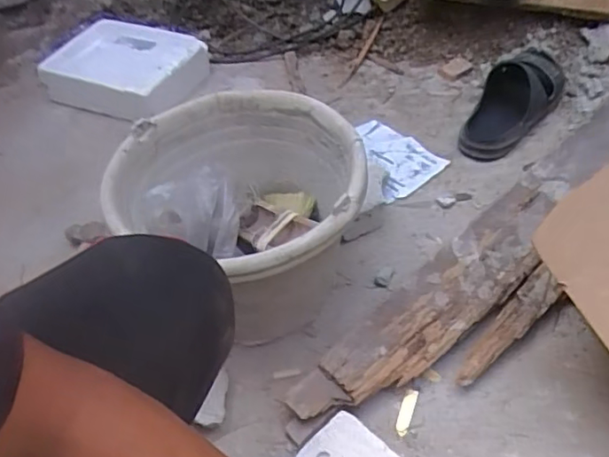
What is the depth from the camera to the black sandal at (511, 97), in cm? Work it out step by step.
Edge pixels: (459, 150), (553, 59)
Physical span across the view ~ 21.8 cm
Span in pixels = sqrt((553 - 459)**2 + (150 - 59)**2) = 131 px
Focal length ~ 570 px
Distance from the camera = focal length * physical span / span in pixels = 570 * 21.8 / 131 = 94.9 cm
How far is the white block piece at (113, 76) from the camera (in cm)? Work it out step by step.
Edge pixels: (51, 54), (197, 87)
Physical span across the view ~ 29.4 cm
Span in pixels = sqrt((197 - 51)**2 + (87 - 54)**2) = 150 px
Distance from the camera = focal length * physical span / span in pixels = 570 * 29.4 / 150 = 111.7 cm
